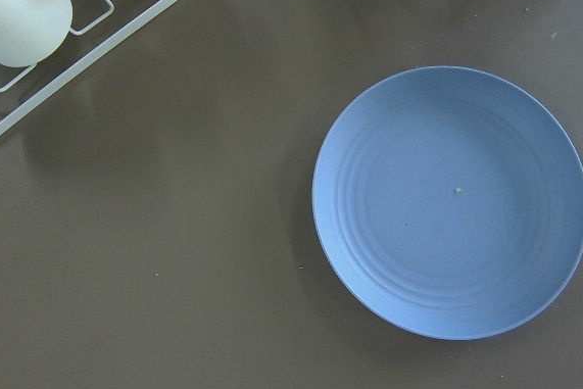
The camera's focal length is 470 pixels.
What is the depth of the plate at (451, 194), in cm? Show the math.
True size ≈ 22.6 cm
Opposite edges: (450, 66), (450, 339)
Size in the image = 339 - 66 = 273 px
Depth = focal length · true size / size in the image = 470 · 22.6 / 273 = 38.9 cm
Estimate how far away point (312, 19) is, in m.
0.45
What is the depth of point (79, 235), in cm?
41.6
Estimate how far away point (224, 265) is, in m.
0.41
